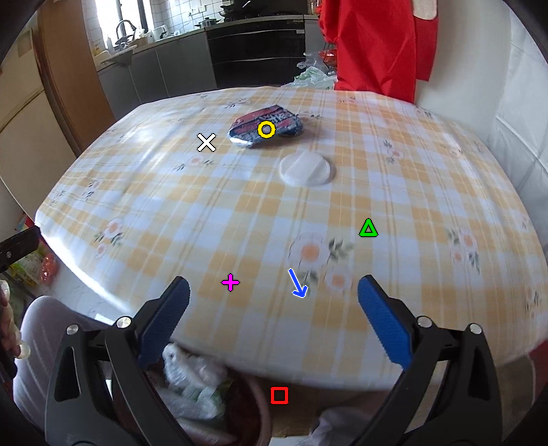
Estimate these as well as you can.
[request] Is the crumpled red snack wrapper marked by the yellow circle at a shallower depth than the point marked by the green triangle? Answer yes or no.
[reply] No
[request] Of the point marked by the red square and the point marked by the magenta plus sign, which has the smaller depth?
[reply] The point marked by the red square
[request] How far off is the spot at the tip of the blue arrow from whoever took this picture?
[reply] 17.3 cm
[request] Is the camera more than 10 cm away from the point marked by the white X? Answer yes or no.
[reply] Yes
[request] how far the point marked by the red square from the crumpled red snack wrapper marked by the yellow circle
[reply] 32.8 cm
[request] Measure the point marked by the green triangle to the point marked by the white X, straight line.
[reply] 29.0 cm
